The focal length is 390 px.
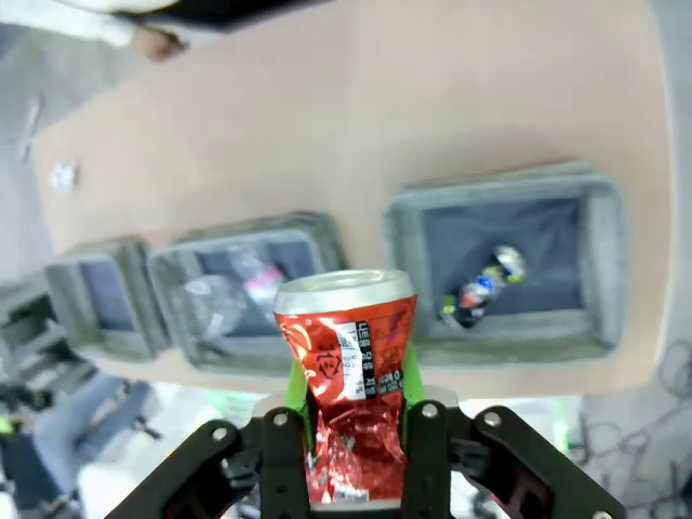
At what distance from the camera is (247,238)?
1.694 feet

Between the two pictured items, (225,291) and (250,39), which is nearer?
(250,39)

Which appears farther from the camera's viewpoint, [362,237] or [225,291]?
[225,291]

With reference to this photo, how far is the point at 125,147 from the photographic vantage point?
610mm

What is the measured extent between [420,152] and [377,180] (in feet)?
0.218

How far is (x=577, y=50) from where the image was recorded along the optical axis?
1.225 ft

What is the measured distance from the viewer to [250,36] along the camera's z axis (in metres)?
0.485

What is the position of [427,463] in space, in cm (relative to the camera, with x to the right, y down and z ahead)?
(2.0, 4.6, 8.4)

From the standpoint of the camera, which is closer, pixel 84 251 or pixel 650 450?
pixel 84 251

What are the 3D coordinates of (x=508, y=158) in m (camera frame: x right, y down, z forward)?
(0.207, -0.137, 0.450)

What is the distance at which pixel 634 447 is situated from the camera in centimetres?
139.9

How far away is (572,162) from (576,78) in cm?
11.0

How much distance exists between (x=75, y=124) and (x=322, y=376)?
81.1cm

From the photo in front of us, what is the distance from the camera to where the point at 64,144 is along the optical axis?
2.159ft

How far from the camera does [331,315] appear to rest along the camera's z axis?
11.0cm

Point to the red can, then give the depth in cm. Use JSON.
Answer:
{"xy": [348, 380], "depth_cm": 11.5}

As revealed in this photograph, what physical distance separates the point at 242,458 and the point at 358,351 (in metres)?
0.045

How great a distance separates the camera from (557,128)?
0.418m
